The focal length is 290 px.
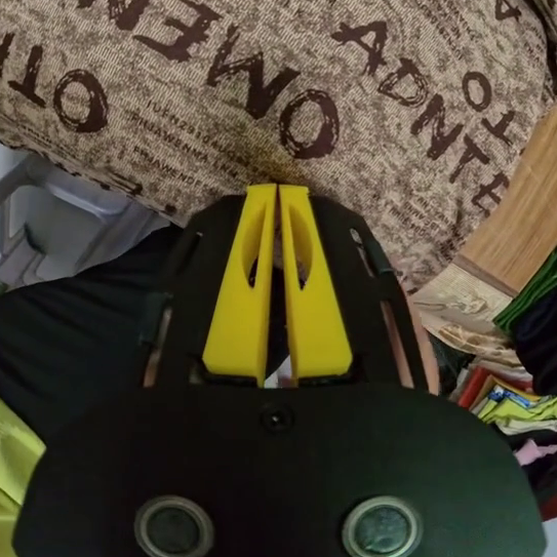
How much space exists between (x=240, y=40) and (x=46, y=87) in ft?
0.39

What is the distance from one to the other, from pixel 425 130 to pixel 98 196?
0.64 meters

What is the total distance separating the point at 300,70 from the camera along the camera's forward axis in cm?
12.7

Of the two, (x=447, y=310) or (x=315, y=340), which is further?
(x=447, y=310)

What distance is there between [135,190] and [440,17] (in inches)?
9.31

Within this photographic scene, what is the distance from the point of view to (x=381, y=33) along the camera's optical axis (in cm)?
11.6

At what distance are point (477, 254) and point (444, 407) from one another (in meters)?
0.27

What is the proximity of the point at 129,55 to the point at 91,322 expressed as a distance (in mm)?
252

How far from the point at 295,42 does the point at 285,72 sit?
0.02 metres

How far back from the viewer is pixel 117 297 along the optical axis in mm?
277

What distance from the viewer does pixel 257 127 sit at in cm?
14.4

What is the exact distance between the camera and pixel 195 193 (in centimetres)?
17.4

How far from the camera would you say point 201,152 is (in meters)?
0.15

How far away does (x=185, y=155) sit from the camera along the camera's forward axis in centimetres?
15.4

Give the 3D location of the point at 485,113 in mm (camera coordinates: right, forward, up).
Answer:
(157, 154, 111)

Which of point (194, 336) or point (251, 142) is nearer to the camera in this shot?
point (194, 336)

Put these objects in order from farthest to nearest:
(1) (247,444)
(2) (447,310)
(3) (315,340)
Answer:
(2) (447,310)
(3) (315,340)
(1) (247,444)

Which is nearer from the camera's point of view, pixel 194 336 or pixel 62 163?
pixel 194 336

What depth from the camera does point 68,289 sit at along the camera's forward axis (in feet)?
0.94

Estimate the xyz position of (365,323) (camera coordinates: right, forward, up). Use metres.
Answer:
(0.022, 0.073, -0.012)

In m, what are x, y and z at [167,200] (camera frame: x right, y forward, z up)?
(-0.074, 0.178, 0.049)

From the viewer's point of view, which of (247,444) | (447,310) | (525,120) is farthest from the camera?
(447,310)

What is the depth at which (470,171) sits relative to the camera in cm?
17.9
